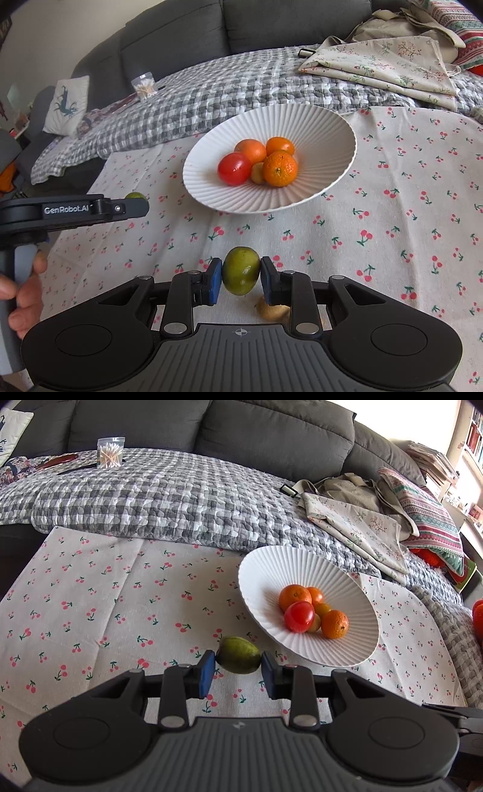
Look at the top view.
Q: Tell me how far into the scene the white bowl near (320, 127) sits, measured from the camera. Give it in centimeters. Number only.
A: 27.3
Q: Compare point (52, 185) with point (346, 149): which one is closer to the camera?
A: point (346, 149)
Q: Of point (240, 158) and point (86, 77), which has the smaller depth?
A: point (240, 158)
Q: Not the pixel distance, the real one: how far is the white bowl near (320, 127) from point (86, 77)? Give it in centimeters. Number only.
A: 133.3
